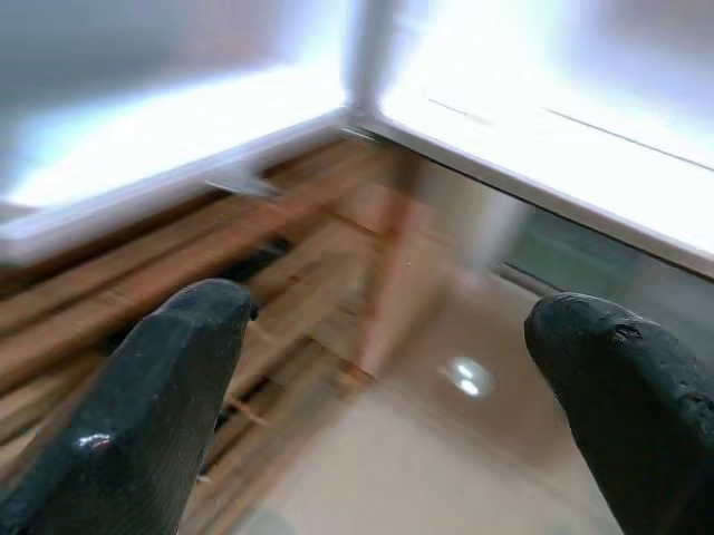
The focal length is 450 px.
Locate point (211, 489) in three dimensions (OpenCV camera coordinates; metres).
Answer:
(-0.212, 0.335, 0.667)

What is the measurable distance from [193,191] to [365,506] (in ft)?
2.26

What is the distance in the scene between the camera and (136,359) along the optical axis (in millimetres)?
65

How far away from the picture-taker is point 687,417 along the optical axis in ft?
0.20

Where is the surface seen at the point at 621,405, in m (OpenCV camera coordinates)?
(0.042, 0.023, 0.072)

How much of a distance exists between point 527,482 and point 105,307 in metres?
0.83

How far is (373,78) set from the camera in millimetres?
510

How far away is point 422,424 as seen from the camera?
35.56 inches

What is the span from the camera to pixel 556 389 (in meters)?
0.09

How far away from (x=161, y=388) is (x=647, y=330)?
0.244 ft

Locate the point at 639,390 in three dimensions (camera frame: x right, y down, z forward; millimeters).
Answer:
(43, 19, 69)

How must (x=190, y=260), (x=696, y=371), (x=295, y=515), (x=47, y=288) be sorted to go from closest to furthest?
(x=696, y=371), (x=47, y=288), (x=190, y=260), (x=295, y=515)

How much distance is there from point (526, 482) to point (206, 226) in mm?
797

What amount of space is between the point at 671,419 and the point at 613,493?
0.073 ft

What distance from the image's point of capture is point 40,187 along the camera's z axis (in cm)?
28.1

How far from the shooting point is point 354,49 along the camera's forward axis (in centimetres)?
48.6

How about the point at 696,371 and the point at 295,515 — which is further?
the point at 295,515

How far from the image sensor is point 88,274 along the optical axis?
284 millimetres

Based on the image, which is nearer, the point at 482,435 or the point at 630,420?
the point at 630,420

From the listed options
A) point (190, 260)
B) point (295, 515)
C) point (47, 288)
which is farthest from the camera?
point (295, 515)

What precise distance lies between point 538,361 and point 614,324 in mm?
26

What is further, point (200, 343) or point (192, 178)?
point (192, 178)

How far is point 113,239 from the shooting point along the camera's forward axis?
297 mm
